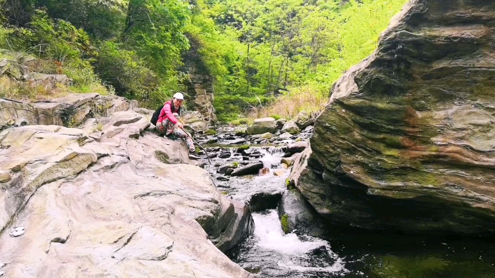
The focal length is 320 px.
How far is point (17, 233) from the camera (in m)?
3.473
